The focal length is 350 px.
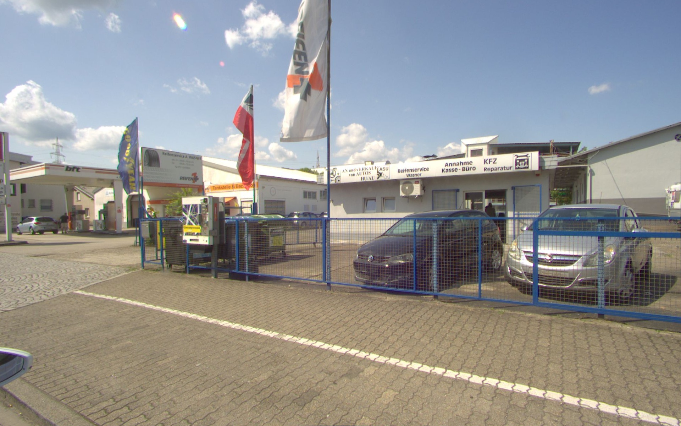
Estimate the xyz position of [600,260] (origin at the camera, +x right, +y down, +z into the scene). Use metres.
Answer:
(3.70, 0.56, 4.96)

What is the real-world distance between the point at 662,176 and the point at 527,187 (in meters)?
21.0

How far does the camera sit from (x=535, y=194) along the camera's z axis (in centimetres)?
1273

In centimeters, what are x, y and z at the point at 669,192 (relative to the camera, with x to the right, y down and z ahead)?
(2008, -158, 2128)

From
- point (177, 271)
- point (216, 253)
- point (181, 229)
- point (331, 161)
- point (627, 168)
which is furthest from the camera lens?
point (627, 168)

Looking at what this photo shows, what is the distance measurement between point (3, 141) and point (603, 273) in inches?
1095

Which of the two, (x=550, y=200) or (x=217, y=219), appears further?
(x=550, y=200)

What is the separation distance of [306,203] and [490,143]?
52.3m

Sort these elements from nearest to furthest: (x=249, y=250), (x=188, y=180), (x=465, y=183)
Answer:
(x=249, y=250) → (x=188, y=180) → (x=465, y=183)

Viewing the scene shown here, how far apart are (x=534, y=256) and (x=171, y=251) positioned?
8088 millimetres

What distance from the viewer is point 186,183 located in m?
10.6

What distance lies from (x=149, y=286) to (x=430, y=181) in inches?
444

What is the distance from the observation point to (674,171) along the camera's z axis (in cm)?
2513

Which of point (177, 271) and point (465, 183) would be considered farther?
point (465, 183)

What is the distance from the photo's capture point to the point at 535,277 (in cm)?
563

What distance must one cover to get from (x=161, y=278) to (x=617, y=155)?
32183 mm

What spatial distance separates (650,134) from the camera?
2554 centimetres

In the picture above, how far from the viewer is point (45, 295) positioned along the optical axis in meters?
6.55

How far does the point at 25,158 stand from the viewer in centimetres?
4677

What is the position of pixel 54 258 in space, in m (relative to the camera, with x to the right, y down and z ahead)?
(-9.78, 1.28, 11.88)

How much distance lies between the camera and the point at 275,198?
31.9m

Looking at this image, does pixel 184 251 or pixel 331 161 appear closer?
pixel 331 161

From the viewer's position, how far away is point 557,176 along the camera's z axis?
546 inches
